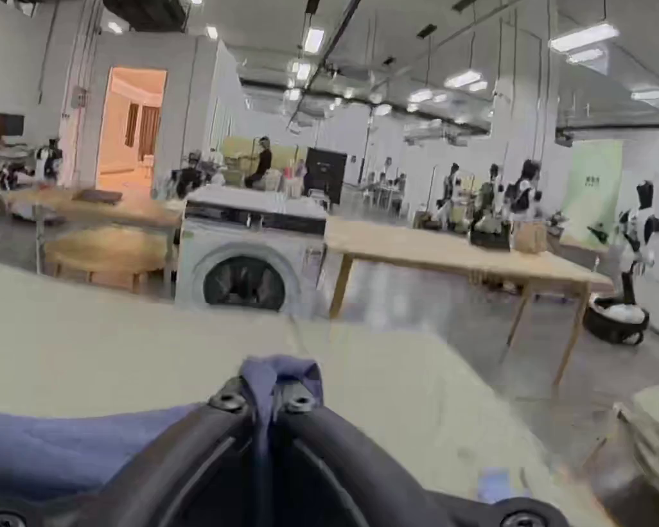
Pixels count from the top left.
Question: what is distance of the spot at pixel (x=144, y=327) to the camera
A) 0.85 m B) 0.42 m
Answer: A)

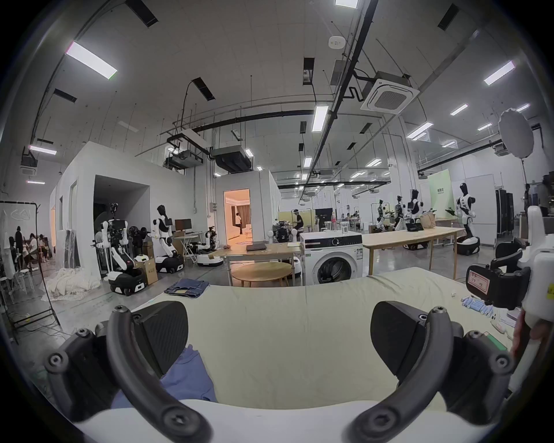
Question: what is distance of the spot at pixel (x=257, y=228) to the camera
A) 9.19 m B) 6.51 m
Answer: B)

